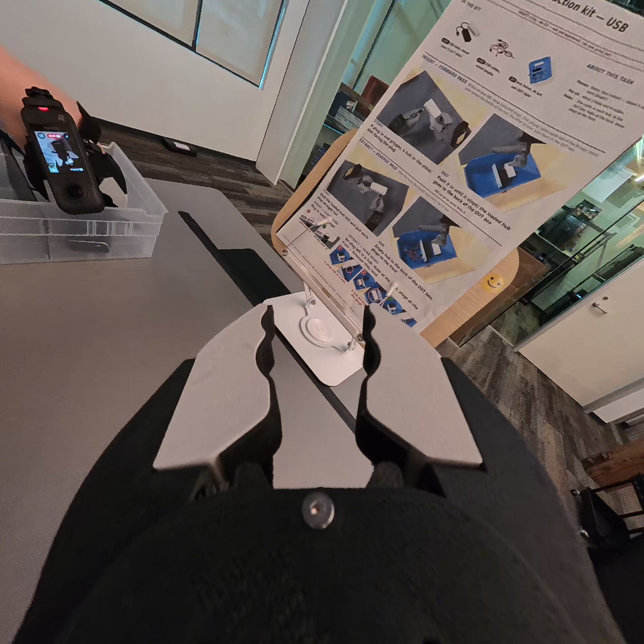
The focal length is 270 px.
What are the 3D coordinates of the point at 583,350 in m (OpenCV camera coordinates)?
(2.965, 0.325, 3.064)

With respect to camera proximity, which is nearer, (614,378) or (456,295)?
(456,295)

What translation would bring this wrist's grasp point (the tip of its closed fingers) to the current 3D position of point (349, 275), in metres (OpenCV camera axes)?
(0.044, -0.064, 0.272)

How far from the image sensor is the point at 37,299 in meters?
0.346

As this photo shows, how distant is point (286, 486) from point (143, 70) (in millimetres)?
3141

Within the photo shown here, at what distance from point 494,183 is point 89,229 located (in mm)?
544

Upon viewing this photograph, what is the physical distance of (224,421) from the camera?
0.071m

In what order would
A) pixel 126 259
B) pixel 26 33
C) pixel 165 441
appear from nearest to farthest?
pixel 165 441 → pixel 126 259 → pixel 26 33

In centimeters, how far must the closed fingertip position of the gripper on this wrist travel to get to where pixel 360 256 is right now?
29.1

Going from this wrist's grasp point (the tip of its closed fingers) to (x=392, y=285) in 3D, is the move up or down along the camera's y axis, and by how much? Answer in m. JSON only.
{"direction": "up", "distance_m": 0.045}

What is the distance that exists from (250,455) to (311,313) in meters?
0.534

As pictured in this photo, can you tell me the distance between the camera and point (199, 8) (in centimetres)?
212.7

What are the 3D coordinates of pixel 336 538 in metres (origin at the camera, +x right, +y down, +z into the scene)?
(0.002, 0.037, 0.046)

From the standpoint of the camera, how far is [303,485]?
0.352 meters

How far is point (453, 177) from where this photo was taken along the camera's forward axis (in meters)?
0.356

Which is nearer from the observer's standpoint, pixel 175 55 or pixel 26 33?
pixel 26 33

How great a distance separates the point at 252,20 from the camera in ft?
7.860

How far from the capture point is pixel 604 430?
3.011m

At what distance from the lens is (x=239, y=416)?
0.073m

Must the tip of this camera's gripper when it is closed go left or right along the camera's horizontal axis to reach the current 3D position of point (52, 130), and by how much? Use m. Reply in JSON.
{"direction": "left", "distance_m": 0.303}

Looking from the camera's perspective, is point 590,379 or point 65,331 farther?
point 590,379

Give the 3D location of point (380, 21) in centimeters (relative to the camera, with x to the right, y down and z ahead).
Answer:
(69.1, -353.1, 317.2)

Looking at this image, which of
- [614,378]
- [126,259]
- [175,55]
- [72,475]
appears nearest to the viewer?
[72,475]

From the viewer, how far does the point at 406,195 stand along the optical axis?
0.384 m

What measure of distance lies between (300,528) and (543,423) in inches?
125.93

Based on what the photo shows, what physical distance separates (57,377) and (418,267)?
458 mm

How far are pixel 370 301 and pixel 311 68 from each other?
3332 mm
